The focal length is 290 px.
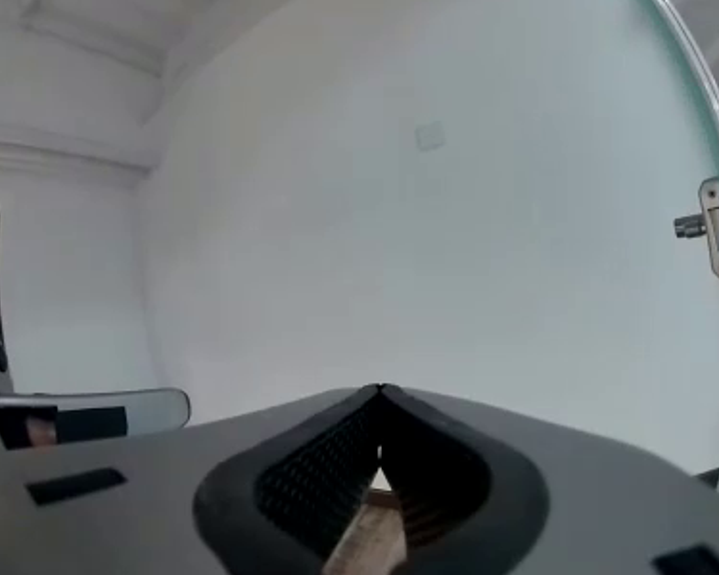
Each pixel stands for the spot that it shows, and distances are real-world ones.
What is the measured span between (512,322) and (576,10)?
108.6 cm

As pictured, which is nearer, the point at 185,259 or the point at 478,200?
the point at 478,200

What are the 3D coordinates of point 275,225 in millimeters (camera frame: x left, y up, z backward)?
(363, 259, -1198)

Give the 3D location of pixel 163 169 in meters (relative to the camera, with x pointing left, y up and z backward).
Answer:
(1.308, 0.732, -1.631)

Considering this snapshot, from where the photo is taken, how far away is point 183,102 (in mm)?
1498

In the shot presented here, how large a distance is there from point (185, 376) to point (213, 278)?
0.781m

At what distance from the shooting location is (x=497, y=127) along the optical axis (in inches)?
29.58

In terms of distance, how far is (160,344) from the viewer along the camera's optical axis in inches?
73.32

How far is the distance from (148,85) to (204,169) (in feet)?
4.555

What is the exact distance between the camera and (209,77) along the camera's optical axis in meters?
1.356

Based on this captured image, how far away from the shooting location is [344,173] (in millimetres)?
1014

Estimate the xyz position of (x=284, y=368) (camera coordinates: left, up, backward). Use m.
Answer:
(0.331, -0.365, -1.280)

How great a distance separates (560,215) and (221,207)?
4.761 ft

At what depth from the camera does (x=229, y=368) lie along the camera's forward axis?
1.482 meters

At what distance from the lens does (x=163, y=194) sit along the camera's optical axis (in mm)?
1642

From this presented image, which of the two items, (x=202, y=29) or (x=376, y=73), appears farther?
(x=202, y=29)

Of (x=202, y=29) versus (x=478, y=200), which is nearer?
(x=478, y=200)

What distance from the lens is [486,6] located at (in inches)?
26.52

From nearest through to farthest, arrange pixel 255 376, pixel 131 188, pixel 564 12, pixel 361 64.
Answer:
pixel 564 12
pixel 361 64
pixel 255 376
pixel 131 188

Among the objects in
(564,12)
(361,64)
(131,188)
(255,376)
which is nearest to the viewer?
(564,12)

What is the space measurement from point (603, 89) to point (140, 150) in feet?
8.197

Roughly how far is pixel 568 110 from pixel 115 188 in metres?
2.722

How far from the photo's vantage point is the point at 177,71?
1586 millimetres
